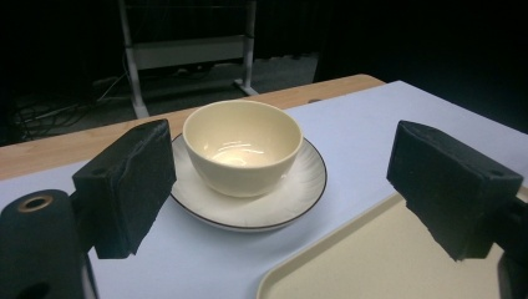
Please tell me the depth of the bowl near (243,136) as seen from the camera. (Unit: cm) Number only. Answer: 33.7
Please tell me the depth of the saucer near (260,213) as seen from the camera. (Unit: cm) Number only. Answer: 27.3
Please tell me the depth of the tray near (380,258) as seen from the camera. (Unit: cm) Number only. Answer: 25.2
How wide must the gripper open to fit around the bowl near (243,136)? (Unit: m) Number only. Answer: 0.110
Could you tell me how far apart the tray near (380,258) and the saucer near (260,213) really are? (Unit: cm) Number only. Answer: 12.0
